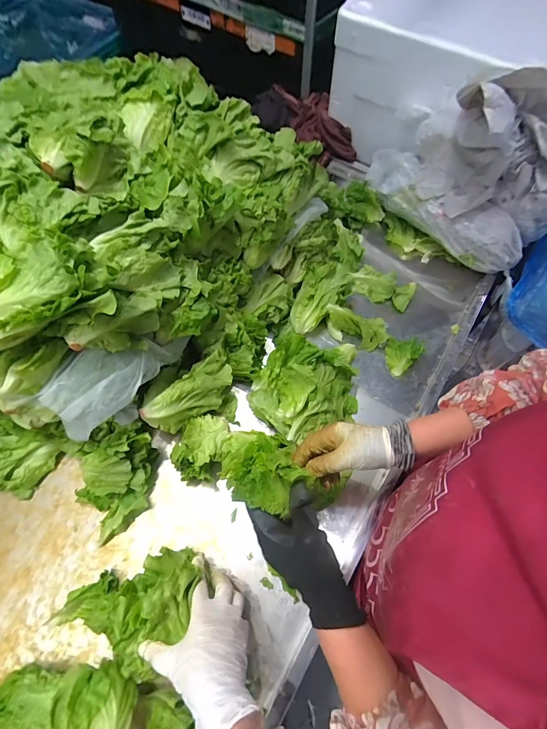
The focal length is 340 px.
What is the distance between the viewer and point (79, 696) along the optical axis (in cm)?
31.2

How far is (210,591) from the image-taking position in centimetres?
40.3

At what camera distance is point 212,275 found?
524 mm

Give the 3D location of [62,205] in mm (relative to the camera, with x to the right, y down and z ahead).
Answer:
(-229, -169, 422)

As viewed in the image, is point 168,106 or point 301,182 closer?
point 168,106

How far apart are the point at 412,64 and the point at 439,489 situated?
0.73 meters

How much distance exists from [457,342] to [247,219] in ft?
1.34

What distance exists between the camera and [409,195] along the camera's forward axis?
0.69m

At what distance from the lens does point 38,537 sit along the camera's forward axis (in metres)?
0.47

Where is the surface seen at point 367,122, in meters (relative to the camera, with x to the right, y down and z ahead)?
(0.203, -0.495, 0.771)

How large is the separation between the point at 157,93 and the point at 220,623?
0.64 m

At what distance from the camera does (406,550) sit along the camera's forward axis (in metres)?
0.24

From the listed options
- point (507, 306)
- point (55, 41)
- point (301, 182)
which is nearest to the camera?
point (301, 182)

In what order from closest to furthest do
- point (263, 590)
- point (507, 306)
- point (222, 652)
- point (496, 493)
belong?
1. point (496, 493)
2. point (222, 652)
3. point (263, 590)
4. point (507, 306)

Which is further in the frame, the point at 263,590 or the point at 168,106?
the point at 168,106

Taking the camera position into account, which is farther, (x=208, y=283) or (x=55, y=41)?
(x=55, y=41)

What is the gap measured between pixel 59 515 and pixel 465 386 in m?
0.58

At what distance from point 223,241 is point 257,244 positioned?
4.8 cm

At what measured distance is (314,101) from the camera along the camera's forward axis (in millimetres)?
835

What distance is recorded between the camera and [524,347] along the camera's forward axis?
681 millimetres

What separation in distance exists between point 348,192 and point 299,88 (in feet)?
0.85

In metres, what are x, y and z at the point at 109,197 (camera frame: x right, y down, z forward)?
(-0.194, -0.195, 0.458)

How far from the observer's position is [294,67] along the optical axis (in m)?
0.80
